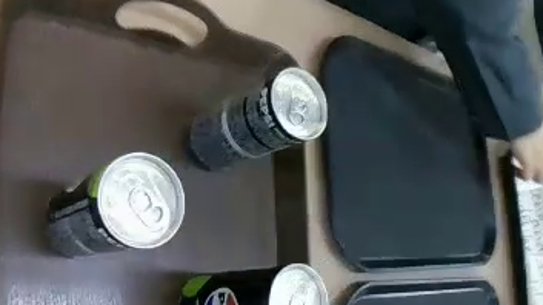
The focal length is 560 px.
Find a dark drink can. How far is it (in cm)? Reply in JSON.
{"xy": [283, 114], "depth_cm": 37.2}
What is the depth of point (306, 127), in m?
0.39
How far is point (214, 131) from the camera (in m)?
0.41
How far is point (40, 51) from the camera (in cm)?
36.5
